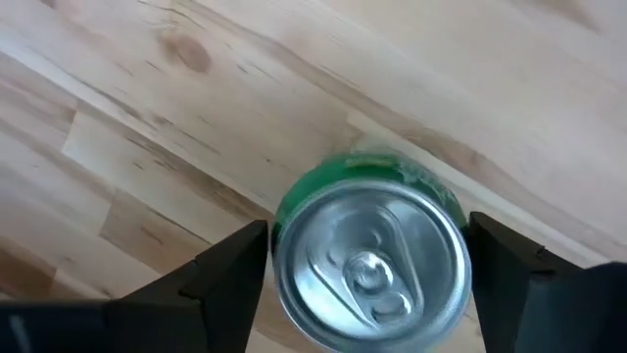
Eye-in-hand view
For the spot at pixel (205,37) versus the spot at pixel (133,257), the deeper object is the spot at pixel (133,257).
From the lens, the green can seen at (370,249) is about 8.7 centimetres away.
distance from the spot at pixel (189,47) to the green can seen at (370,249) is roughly 18.6 centimetres
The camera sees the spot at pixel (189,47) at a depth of 20.5 centimetres.
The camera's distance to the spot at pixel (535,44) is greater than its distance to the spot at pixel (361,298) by 9.3 centimetres.
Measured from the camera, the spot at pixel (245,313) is 8.6 centimetres away.
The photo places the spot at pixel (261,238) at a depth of 9.4 centimetres.
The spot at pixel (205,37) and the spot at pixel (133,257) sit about 16.8 centimetres from each other.
